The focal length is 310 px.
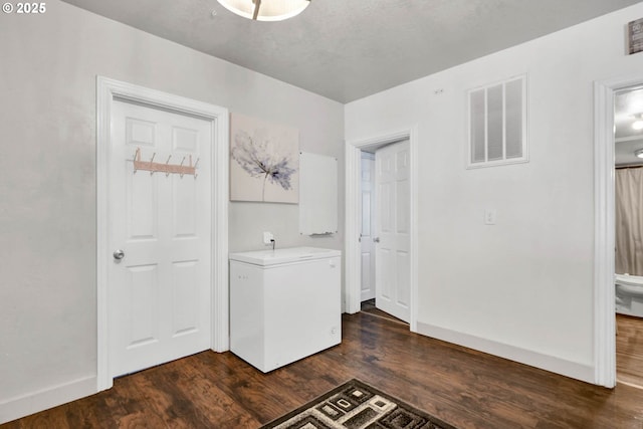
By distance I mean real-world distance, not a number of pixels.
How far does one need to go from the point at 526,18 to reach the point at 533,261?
5.73 feet

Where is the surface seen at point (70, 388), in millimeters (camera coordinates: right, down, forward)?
(-1576, 1093, 1951)

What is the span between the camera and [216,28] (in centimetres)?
223

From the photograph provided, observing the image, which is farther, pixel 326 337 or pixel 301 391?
pixel 326 337

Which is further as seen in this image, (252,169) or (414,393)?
(252,169)

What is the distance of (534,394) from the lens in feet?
6.55

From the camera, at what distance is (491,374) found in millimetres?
2256

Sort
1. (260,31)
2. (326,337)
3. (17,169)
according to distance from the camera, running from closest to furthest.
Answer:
(17,169)
(260,31)
(326,337)

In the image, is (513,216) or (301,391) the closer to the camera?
(301,391)

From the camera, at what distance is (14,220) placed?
1811mm

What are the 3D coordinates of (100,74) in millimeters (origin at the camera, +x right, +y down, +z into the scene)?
(-1489, -943, 2096)

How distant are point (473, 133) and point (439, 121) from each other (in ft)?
1.15

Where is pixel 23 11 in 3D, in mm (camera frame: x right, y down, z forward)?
(-1760, -1199, 1834)

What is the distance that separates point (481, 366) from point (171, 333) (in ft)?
8.05

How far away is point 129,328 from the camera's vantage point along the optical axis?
2301 millimetres

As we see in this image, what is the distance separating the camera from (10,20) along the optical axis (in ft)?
5.89

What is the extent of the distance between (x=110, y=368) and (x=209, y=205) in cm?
135

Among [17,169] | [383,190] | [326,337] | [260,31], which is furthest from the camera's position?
[383,190]

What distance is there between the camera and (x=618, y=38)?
6.81 feet

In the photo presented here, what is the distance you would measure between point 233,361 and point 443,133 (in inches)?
107

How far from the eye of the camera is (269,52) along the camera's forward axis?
2570 millimetres

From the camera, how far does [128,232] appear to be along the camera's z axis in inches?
90.8

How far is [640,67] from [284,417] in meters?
3.09
